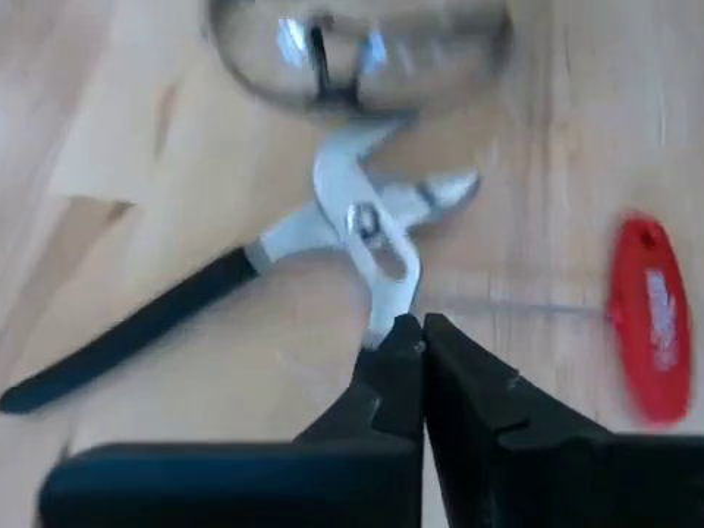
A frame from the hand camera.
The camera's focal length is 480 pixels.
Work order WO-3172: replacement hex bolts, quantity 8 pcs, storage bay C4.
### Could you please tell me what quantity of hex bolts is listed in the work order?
8 pcs

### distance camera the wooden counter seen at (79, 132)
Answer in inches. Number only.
8.3

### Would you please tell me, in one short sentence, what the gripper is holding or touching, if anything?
The gripper's jaws appear to be at the end of one handle of the pliers, though it isn't clear whether they are gripping it.

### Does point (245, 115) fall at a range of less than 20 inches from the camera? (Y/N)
Y.

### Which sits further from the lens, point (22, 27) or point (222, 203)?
point (22, 27)

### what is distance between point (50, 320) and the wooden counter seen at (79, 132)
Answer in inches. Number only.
3.3

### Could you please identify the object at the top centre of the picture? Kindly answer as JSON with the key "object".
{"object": "clear glasses or goggles"}

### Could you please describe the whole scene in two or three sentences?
The slightly blurry photo looks down at a light wooden surface with a few workshop items on it. There are pliers with dark handles, a pair of clear glasses or goggles, and a tool with a red handle and a thin metal shaft. Black gripper jaws reach in from the bottom of the view.

